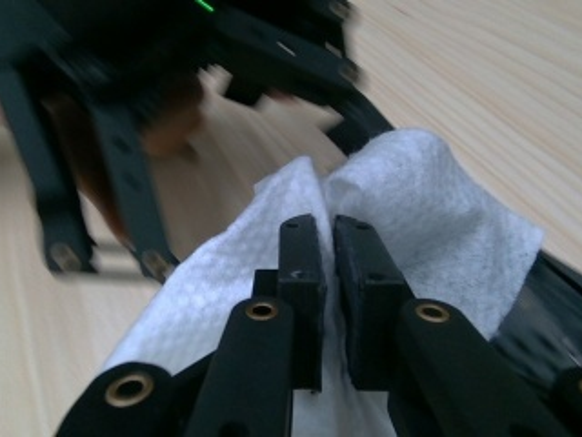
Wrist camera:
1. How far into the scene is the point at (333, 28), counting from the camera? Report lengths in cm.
Around 13.2 cm
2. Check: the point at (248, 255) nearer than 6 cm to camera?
Nope
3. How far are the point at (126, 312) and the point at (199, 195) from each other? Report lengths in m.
Around 0.063 m
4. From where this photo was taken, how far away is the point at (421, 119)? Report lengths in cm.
Around 20.1 cm
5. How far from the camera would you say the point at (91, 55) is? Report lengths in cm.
Around 10.7 cm
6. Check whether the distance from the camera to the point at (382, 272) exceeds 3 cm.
Yep
